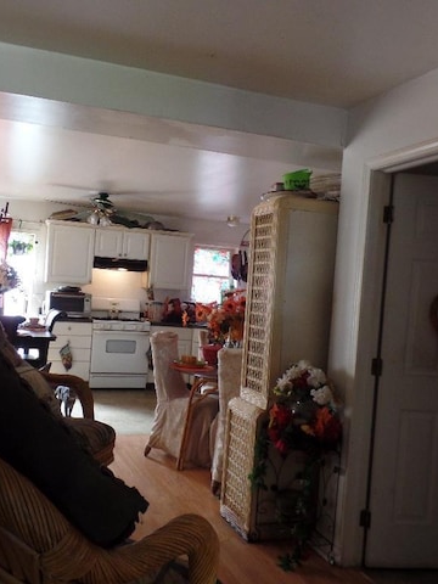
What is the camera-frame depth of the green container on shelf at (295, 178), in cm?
294.9
